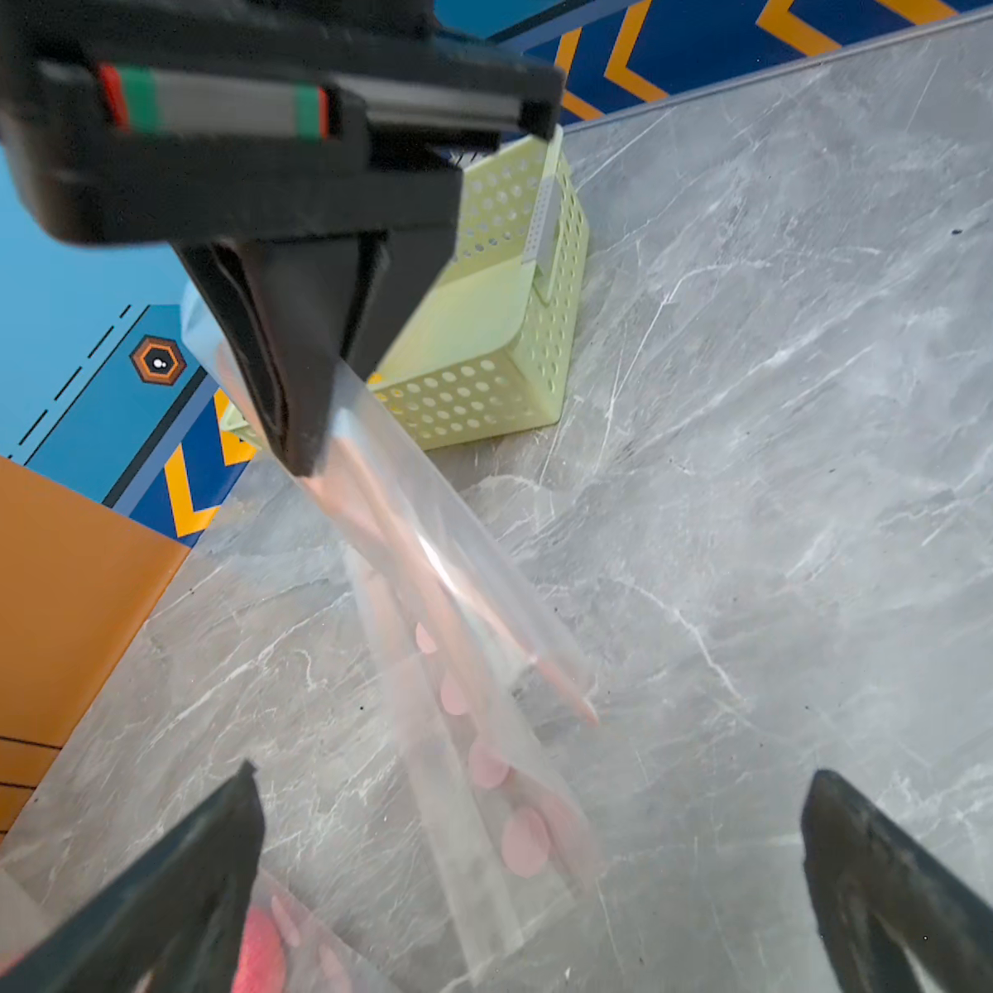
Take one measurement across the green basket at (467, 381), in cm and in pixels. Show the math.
Physical size ≈ 21.6 cm
Edges: (443, 445), (569, 168)
Size in the image = √((569 - 443)² + (445 - 168)²) = 304 px
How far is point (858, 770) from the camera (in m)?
0.213
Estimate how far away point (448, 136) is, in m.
0.109
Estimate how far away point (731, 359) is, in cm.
33.6
